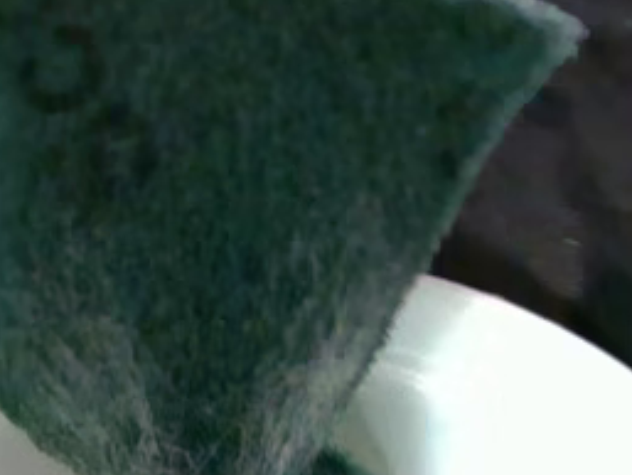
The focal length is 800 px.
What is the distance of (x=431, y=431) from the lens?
0.129m

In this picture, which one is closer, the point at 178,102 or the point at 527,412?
the point at 178,102

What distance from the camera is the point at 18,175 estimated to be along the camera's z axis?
0.082m

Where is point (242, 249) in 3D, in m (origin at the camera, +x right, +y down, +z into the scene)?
(-0.008, 0.001, 0.084)

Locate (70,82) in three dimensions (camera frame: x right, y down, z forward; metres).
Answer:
(-0.026, -0.016, 0.082)

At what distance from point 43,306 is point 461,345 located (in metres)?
0.070

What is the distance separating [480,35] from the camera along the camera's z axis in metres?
0.094

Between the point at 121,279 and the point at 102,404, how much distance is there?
1.3cm

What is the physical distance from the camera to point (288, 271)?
0.085 meters

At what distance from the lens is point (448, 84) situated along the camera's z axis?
0.305 ft

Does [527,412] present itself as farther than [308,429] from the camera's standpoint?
Yes

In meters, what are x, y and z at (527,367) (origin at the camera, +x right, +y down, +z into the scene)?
(0.033, 0.021, 0.131)

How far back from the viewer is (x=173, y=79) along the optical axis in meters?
0.084

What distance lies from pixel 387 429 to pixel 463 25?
6.4 cm

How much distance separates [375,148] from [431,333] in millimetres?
47

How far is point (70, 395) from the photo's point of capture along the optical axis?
8.1 cm

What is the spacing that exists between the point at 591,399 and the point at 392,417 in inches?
1.23

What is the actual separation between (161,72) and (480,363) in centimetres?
7.3

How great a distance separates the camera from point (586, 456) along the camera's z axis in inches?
5.22

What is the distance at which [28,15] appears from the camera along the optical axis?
81 mm
